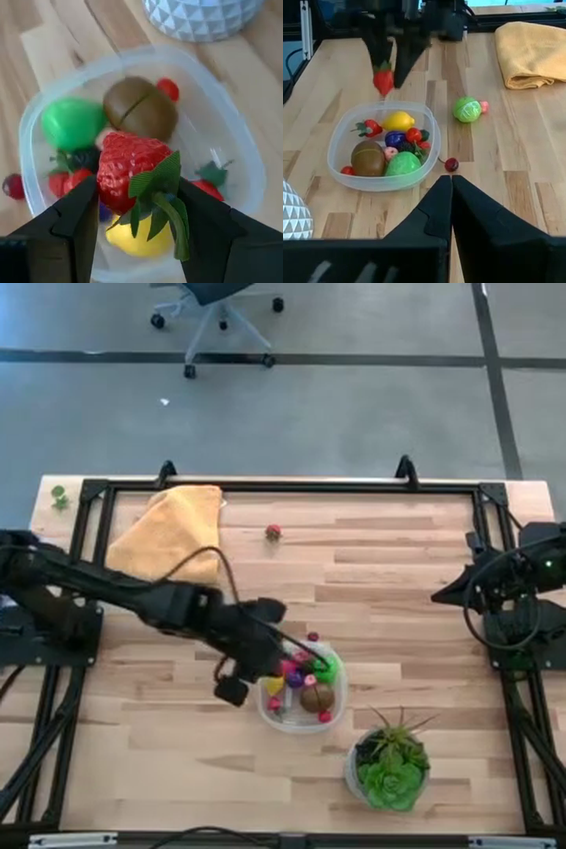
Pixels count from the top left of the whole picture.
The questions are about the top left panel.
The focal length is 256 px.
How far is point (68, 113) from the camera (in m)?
0.202
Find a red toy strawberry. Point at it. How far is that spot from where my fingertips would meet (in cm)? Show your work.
Where the fingertips would meet: pixel (137, 188), depth ≈ 11.0 cm
Red toy strawberry: pixel (130, 170), depth ≈ 8.8 cm
Forward = object depth - fingertip depth = 8.8 - 11.0 = -2.2 cm
Right of the fingertips ≈ -0.4 cm
Down from the fingertips ≈ -1.0 cm
Total distance = sqrt(forward^2 + right^2 + down^2) = sqrt((-2.2)^2 + (-0.4)^2 + (-1.0)^2) = 2.4 cm
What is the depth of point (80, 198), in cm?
8.0
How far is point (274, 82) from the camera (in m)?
0.245
